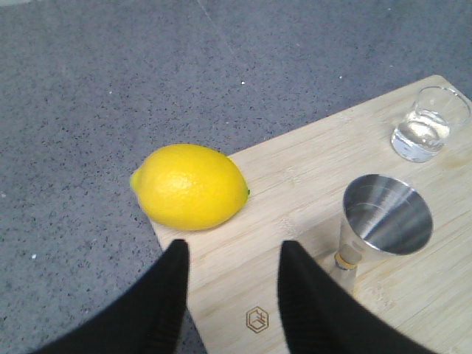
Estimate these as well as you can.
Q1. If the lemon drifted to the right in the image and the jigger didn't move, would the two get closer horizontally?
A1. yes

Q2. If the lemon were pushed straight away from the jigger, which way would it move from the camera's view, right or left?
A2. left

